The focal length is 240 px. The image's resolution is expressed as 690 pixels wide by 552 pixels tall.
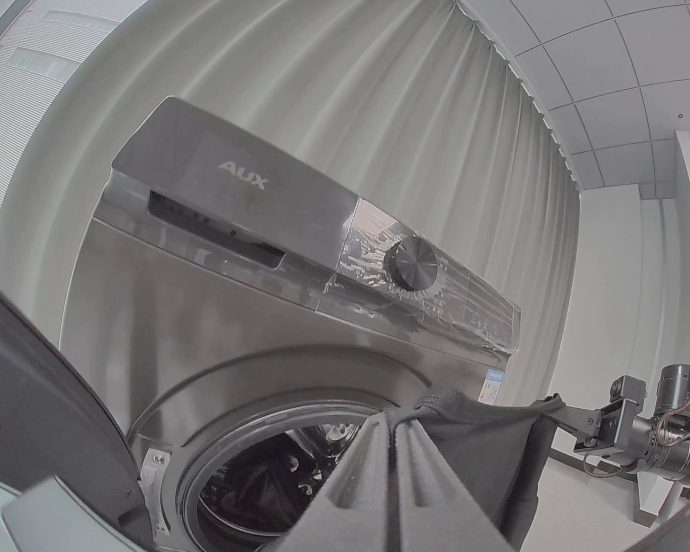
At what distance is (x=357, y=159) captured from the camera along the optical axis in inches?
31.03

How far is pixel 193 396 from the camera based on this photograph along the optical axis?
18.8 cm

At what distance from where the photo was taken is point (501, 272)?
3.847 ft

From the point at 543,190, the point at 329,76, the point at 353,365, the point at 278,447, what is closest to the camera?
the point at 353,365

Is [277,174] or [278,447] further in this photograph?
[278,447]

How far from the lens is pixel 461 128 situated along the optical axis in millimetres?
1005

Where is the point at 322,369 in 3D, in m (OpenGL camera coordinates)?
(-0.024, -0.093, -0.236)

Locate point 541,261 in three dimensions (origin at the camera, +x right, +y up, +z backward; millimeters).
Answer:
(1404, 118, -1410)

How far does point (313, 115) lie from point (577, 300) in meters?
2.615

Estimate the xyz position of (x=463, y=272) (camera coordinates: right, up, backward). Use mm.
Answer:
(158, 6, -302)

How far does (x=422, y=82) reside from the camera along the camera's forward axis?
0.899 metres

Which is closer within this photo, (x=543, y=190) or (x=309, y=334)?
(x=309, y=334)

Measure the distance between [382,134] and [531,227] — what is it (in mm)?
1242

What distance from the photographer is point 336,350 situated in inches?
9.36

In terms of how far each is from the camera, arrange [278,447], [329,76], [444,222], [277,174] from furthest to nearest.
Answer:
[444,222] → [329,76] → [278,447] → [277,174]

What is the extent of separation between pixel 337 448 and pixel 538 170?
210.2 cm

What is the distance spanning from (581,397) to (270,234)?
258.4 centimetres

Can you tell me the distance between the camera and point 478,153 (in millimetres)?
1058

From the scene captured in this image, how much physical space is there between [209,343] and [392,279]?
17.9 cm

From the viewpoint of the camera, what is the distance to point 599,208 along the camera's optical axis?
1.703m

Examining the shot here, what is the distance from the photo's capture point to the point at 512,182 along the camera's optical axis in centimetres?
120.7

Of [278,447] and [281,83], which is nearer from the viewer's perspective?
[278,447]

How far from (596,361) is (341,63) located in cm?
272.6
